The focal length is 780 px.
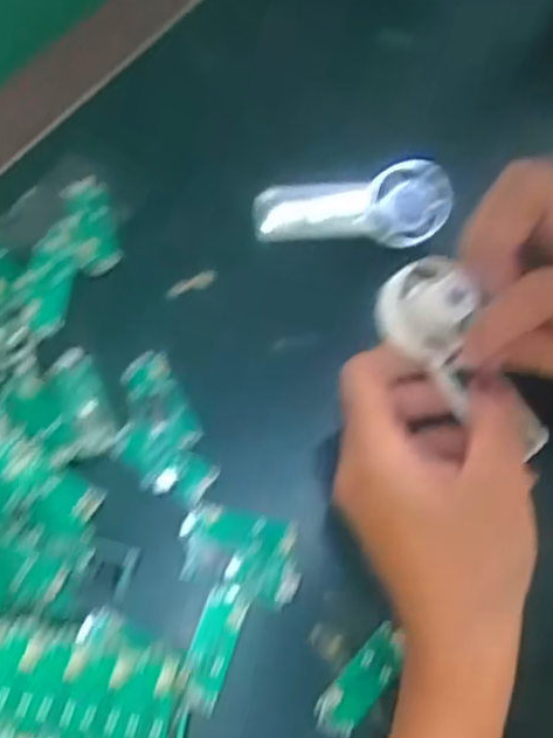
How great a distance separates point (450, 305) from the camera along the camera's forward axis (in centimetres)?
30.4

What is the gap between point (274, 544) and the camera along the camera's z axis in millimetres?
356

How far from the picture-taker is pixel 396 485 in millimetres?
286

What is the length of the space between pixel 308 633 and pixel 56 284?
8.42 inches

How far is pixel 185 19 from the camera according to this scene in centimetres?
42.0

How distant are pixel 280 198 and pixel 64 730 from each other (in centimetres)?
26.9

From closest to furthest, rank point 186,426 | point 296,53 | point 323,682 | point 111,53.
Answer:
point 323,682 < point 186,426 < point 296,53 < point 111,53

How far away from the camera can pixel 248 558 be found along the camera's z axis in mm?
352

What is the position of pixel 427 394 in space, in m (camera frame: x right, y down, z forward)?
(0.064, 0.011, 0.332)

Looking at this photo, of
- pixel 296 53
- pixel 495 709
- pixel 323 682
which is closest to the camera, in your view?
pixel 495 709

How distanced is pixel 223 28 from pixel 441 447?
24.5 cm

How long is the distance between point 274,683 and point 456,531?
120 millimetres

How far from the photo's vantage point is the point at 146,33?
1.519ft

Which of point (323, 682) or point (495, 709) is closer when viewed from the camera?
point (495, 709)

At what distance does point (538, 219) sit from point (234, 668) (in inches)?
8.85

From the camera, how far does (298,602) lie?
34.8cm

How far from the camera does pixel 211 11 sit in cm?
40.5

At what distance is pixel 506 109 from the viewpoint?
0.56 m

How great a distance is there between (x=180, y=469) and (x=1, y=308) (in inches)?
4.76

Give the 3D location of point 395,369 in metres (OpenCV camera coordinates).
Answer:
(0.048, 0.000, 0.319)

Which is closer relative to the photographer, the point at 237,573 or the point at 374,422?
the point at 374,422

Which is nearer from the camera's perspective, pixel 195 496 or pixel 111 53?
pixel 195 496

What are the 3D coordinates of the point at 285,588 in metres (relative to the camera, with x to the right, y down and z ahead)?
(0.004, 0.099, 0.345)
